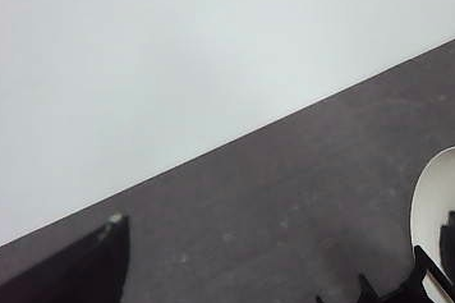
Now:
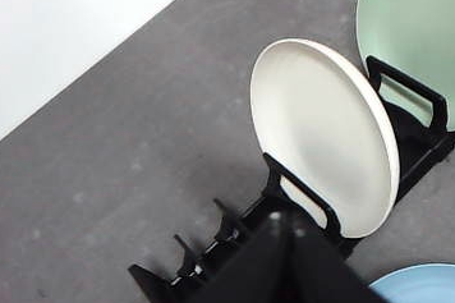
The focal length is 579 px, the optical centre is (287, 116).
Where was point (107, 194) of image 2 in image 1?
[253, 242]
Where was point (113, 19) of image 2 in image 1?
[294, 91]
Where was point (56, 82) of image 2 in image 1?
[231, 132]
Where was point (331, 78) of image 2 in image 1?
out of view
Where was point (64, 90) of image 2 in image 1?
[235, 140]
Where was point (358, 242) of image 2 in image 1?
out of view
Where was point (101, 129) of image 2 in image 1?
[260, 183]
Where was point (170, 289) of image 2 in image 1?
out of view
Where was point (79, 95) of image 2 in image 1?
[247, 148]
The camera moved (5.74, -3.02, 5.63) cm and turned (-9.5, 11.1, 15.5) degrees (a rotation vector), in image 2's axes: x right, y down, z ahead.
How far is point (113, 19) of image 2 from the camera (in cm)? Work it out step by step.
Match in image 1: (294, 91)
Lens distortion: small
Corrected for the turn = (294, 91) rotated by (9.5, -11.1, -15.5) degrees = (160, 7)
Disparity in x = 160 − 113 = 47 px
Pixels from centre = 160 − 287 = -127 px
Depth = (focal length × move right − pixels from centre × move ahead) / disparity = (579 × 5.74 − (-127) × 5.63) / 47 = (3323.46 − (-715.01)) / 47 = 4038.47 / 47 = 85.9 cm
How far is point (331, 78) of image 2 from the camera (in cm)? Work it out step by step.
Match in image 1: out of view, so can't triangulate
Depth by eye ≈ 52.7 cm
